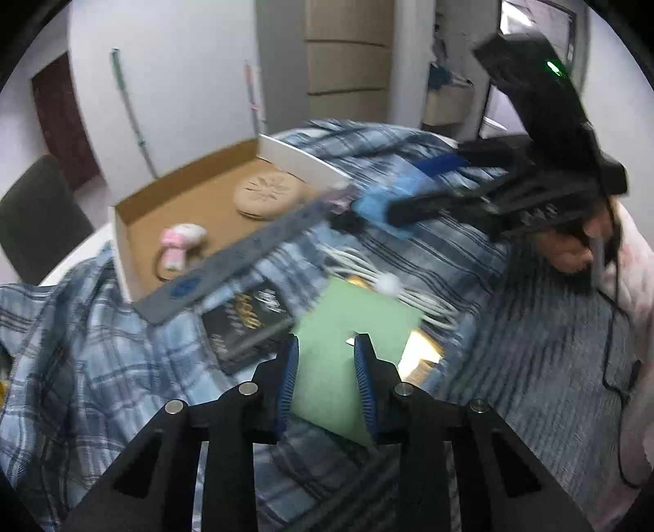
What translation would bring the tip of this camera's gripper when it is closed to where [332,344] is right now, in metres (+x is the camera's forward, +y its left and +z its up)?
(0.018, -0.004, -0.007)

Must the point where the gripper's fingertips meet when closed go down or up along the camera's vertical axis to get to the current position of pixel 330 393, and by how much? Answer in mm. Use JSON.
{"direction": "down", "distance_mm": 32}

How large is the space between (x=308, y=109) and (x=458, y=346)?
3.572 ft

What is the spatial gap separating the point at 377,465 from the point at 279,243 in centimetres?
19.9

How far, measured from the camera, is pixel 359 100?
3.267ft

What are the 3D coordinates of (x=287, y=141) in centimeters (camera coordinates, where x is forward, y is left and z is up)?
(41.7, 7.3, 25.0)

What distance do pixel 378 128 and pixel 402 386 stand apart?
410 mm

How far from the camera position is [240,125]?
1182mm

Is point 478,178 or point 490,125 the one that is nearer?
point 478,178

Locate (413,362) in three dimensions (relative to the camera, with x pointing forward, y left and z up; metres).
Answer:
(0.149, -0.056, -0.056)

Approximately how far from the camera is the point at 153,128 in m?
0.858

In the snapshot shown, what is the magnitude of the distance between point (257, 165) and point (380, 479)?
1.283 ft

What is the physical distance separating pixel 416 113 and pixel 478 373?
1802mm

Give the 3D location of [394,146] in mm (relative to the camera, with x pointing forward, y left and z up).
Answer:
(353, -108, 207)

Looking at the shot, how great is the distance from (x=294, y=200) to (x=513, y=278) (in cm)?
23.8

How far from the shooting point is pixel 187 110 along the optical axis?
921 millimetres

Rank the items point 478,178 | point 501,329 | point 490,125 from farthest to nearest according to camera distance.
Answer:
point 490,125 > point 478,178 > point 501,329

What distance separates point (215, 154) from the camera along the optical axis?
29.6cm

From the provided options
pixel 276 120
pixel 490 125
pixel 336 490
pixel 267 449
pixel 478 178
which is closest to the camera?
pixel 336 490

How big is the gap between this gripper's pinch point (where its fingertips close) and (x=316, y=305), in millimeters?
40

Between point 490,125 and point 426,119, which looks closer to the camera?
point 426,119

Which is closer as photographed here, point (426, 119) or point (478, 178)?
point (478, 178)

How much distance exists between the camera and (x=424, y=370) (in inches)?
5.75

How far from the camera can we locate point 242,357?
154 mm

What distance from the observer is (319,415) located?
128mm

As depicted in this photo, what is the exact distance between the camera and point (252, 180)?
0.285 meters

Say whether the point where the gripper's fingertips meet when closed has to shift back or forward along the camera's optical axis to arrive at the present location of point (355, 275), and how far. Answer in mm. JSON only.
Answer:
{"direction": "forward", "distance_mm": 57}
